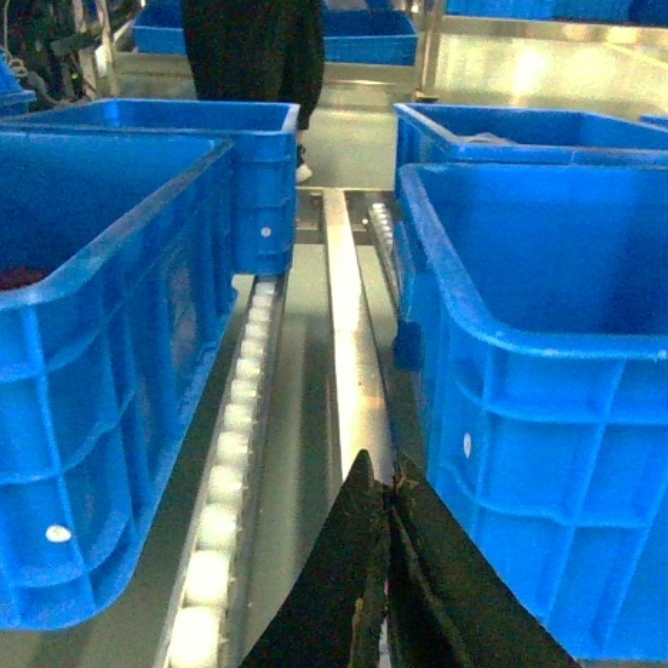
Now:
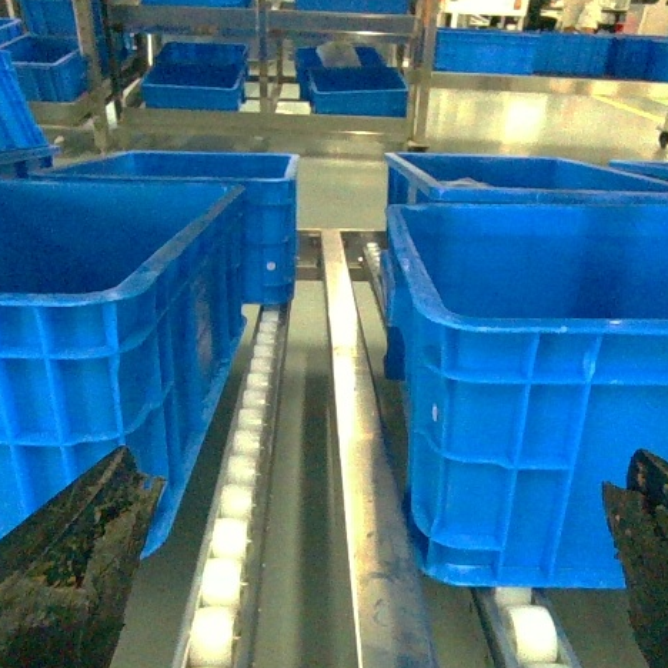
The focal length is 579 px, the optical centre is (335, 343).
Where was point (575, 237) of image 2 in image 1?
[617, 205]
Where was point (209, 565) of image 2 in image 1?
[180, 617]
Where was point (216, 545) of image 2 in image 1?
[190, 588]
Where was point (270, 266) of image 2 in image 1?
[265, 231]
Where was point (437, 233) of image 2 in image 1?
[460, 200]
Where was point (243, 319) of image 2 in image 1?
[233, 292]
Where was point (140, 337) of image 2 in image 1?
[79, 346]
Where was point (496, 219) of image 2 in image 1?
[526, 182]
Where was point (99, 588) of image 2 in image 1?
on the gripper
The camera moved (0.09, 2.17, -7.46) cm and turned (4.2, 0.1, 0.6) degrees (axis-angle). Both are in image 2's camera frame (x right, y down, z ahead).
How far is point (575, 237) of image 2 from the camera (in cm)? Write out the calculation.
In image 1: (617, 205)
Lens distortion: small
Corrected for the turn = (617, 205) rotated by (-4.2, -0.1, -0.6) degrees = (610, 246)
Parallax in x = 610 - 575 = 35 px
Pixels from centre = 610 - 335 = 275 px
Depth = (focal length * move right - pixels from centre * move ahead) / parallax = (579 * 0.09 - 275 * (-7.46)) / 35 = (52.11 - (-2051.5)) / 35 = 2103.61 / 35 = 60.1 cm
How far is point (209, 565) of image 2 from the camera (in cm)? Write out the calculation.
In image 1: (180, 617)
Lens distortion: small
Corrected for the turn = (180, 617) rotated by (-4.2, -0.1, -0.6) degrees = (176, 673)
Parallax in y = 673 - 565 = 108 px
Pixels from centre = 673 - 343 = 330 px
Depth = (focal length * move down - pixels from centre * move ahead) / parallax = (579 * 2.17 - 330 * (-7.46)) / 108 = (1256.43 - (-2461.8)) / 108 = 3718.23 / 108 = 34.4 cm
